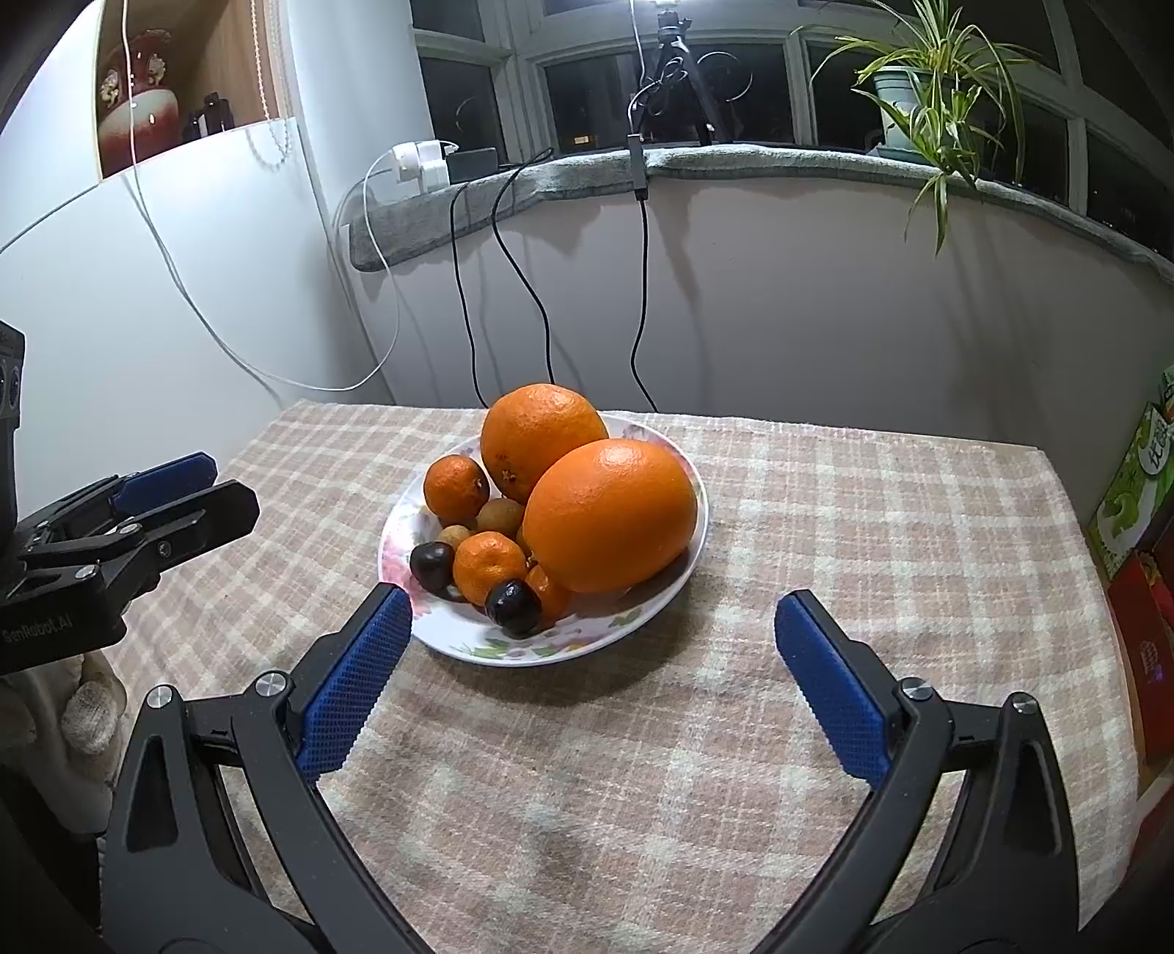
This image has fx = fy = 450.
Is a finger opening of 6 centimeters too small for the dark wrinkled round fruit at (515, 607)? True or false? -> False
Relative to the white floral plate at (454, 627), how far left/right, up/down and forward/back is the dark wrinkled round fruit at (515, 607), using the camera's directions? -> 3.1 centimeters right / 1.5 centimeters up / 1.0 centimeters back
